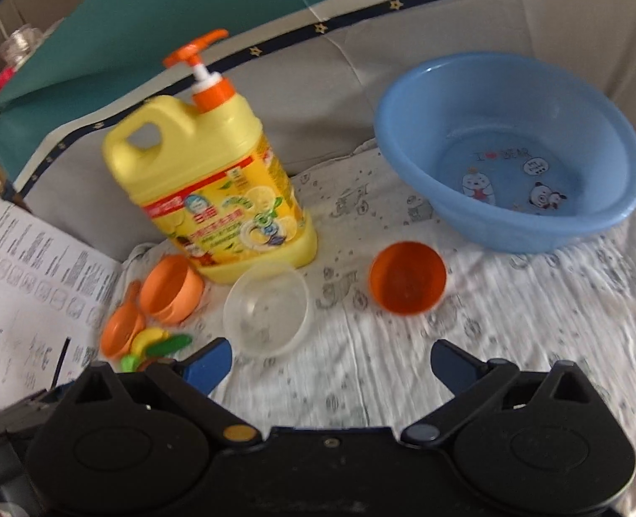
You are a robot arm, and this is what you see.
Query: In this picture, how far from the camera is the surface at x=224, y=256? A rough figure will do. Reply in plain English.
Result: About 324 mm.
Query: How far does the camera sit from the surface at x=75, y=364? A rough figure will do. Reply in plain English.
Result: Roughly 408 mm.
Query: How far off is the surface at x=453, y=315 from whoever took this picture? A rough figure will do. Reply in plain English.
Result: 248 mm or so.
